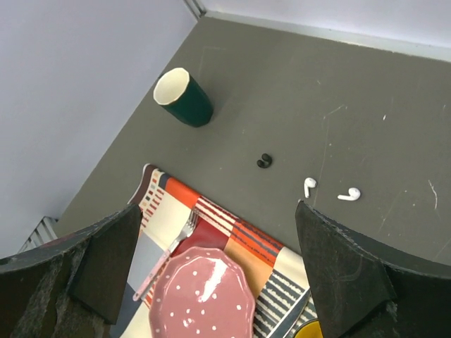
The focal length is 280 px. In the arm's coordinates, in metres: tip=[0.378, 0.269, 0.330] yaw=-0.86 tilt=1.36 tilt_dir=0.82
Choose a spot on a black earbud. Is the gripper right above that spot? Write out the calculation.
Black earbud: pixel (265, 162)
Where the gripper would land: (315, 271)
Offset right in the image ~ -0.062 m
Offset up in the image ~ 0.190 m
Image right, in the arm's axes = (cos(yaw), sin(yaw)) = (cos(-0.86), sin(-0.86)) = (0.652, -0.758)
Image up, in the arm's axes = (-sin(yaw), cos(yaw)) = (0.758, 0.652)
Move = offset right * image right + offset up * image up = -0.062 * (0.652, -0.758) + 0.190 * (0.758, 0.652) = (0.104, 0.171) m
Target = tip + move = (0.378, 0.269) + (0.104, 0.171) = (0.482, 0.440) m
Length of the move = sqrt(0.104**2 + 0.171**2) = 0.200 m
Lined up (within 0.02 m)? 0.200 >= 0.02, so no
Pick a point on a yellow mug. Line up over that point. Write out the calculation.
Yellow mug: pixel (312, 325)
Where the gripper would land: (315, 271)
Offset right in the image ~ 0.001 m
Offset up in the image ~ -0.066 m
Image right, in the arm's axes = (cos(yaw), sin(yaw)) = (cos(-0.86), sin(-0.86)) = (0.652, -0.758)
Image up, in the arm's axes = (-sin(yaw), cos(yaw)) = (0.758, 0.652)
Move = offset right * image right + offset up * image up = 0.001 * (0.652, -0.758) + (-0.066) * (0.758, 0.652) = (-0.049, -0.044) m
Target = tip + move = (0.378, 0.269) + (-0.049, -0.044) = (0.329, 0.225) m
Length of the move = sqrt((-0.049)**2 + (-0.044)**2) = 0.066 m
Already lined up (within 0.02 m)? 0.066 >= 0.02, so no
